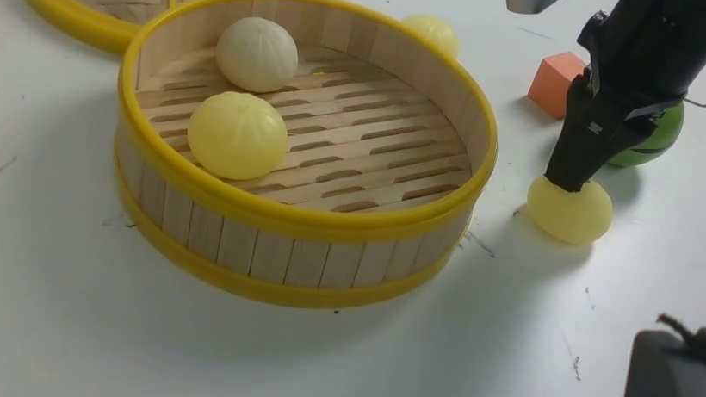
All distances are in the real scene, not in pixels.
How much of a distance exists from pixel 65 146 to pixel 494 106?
33.4 cm

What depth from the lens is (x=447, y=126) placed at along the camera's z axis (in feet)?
1.722

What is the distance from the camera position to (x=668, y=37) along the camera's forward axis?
1.299 ft

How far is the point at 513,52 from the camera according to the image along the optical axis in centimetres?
71.5

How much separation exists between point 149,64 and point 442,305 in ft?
0.753

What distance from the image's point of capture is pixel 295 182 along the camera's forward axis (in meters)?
0.461

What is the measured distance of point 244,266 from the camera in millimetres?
408

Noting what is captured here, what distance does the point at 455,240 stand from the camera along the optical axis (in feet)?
1.504

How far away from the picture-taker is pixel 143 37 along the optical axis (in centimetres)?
46.4

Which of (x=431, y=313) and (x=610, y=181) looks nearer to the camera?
(x=431, y=313)

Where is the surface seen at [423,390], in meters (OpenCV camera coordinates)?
(0.037, 0.101, 0.408)

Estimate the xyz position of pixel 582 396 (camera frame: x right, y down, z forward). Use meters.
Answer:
(0.128, 0.110, 0.430)

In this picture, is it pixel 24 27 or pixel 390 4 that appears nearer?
pixel 24 27

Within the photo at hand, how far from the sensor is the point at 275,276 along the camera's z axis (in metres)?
0.410

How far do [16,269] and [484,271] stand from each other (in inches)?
10.51

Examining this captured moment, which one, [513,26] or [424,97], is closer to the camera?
[424,97]

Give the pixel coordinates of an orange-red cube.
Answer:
(557,83)

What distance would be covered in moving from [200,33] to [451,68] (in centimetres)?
16.7
